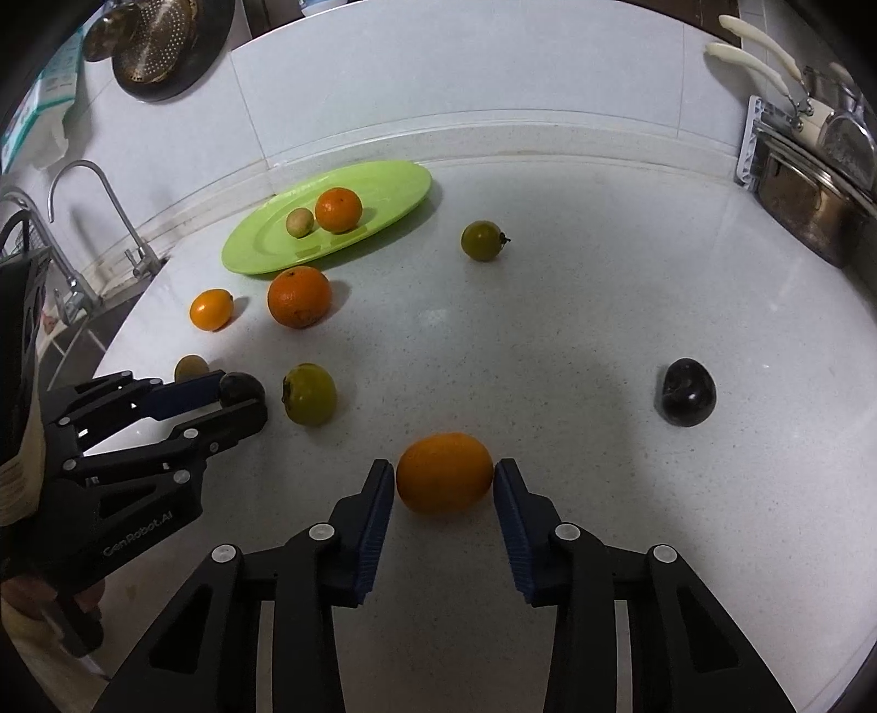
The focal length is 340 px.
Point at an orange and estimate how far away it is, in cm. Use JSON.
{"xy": [445, 471], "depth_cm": 10.8}
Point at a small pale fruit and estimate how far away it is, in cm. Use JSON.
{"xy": [300, 221], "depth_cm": 25.9}
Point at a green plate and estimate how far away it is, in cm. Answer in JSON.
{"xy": [391, 189], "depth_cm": 29.6}
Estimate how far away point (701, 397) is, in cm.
11.2
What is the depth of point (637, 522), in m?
0.110
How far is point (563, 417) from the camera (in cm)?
14.3
